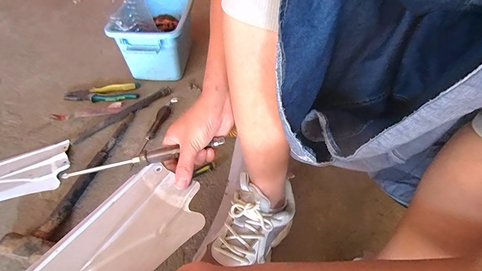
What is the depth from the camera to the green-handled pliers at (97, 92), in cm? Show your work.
Opposite edges: (65, 94), (138, 88)
Actual size across the view ≈ 19.7 cm
Apparent size = √((138 − 65)² + (94 − 88)²) = 73 px
Focal length ≈ 250 px
Distance from the camera = focal length × actual size ÷ apparent size = 250 × 19.7 ÷ 73 = 67.5 cm
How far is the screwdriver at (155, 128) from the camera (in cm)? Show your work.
Opposite edges: (176, 97), (138, 153)
Actual size across the view ≈ 16.9 cm
Apparent size = √((176 − 138)² + (153 − 97)²) = 68 px
Distance from the camera = focal length × actual size ÷ apparent size = 250 × 16.9 ÷ 68 = 62.1 cm
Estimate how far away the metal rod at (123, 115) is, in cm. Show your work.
Opposite edges: (71, 142), (171, 89)
Actual size across the view ≈ 28.8 cm
Apparent size = √((171 − 71)² + (142 − 89)²) = 113 px
Distance from the camera = focal length × actual size ÷ apparent size = 250 × 28.8 ÷ 113 = 63.7 cm
